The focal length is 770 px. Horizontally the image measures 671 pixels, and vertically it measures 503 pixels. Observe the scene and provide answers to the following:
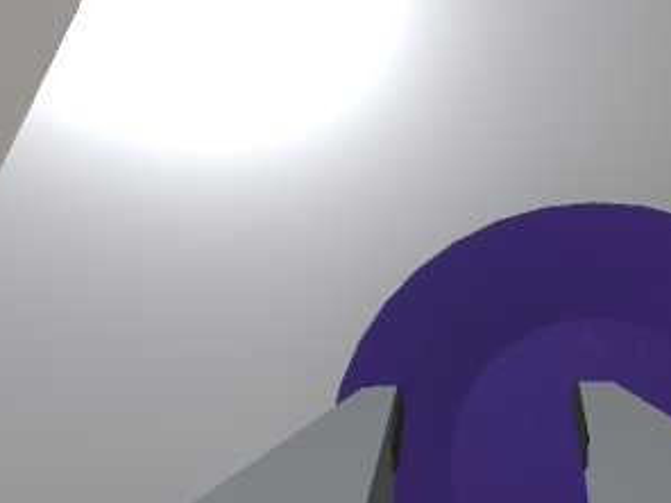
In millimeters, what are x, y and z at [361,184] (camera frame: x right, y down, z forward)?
(9, -21, 242)

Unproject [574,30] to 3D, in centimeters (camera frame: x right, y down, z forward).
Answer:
(7.1, -6.6, 21.8)

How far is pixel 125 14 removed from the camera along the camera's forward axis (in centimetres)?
26.5

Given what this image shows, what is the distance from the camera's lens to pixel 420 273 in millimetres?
220

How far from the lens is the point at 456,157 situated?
0.232m

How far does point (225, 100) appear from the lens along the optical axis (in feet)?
0.837

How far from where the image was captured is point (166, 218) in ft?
0.865

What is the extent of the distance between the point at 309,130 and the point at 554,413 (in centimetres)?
11.5

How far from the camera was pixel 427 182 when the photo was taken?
23.6cm

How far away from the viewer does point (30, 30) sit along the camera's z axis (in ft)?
4.157

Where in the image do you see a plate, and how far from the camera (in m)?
[642,331], 0.213 m

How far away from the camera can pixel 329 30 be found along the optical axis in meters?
0.243
